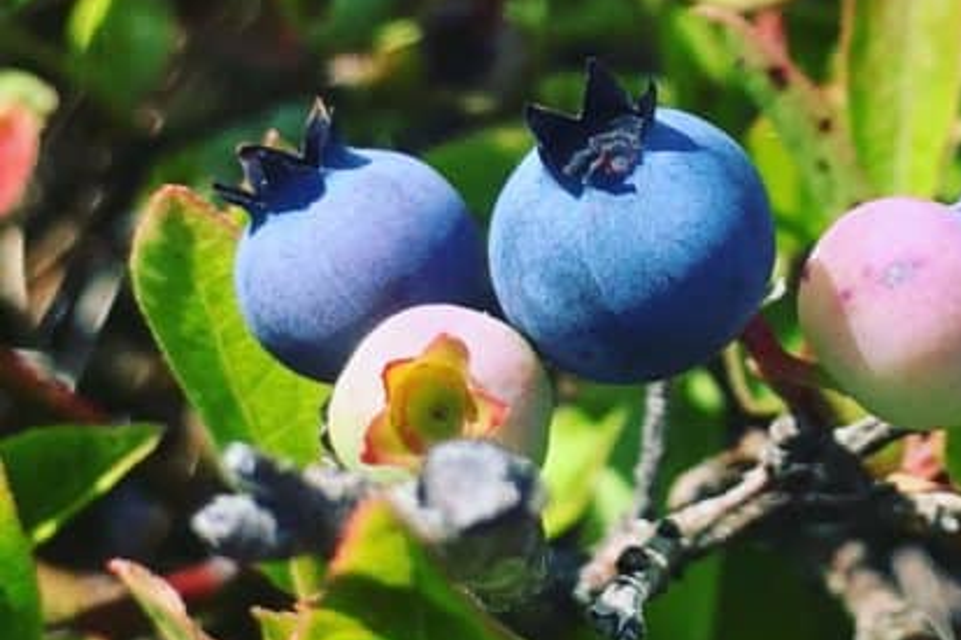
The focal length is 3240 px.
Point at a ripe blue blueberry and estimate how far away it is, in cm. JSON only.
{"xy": [629, 238], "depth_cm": 10.6}
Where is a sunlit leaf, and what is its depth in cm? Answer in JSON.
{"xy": [908, 26], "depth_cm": 13.6}
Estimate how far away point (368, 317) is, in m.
0.111
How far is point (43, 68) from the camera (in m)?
0.165
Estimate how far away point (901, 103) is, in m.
0.135
